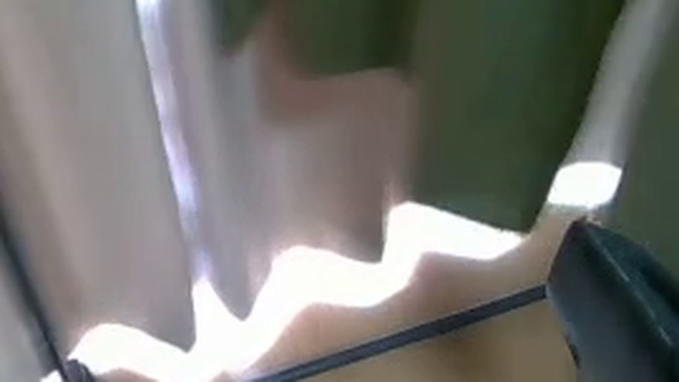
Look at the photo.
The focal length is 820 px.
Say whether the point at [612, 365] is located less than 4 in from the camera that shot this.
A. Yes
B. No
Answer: B
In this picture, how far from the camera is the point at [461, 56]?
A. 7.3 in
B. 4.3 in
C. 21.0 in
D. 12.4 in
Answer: C
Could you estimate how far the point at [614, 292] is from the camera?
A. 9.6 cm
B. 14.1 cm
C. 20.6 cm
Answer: B
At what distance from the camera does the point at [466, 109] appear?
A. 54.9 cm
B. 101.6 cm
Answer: A
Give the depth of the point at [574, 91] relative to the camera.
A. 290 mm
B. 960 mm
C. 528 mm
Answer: C
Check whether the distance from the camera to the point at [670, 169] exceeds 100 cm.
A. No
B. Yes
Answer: A
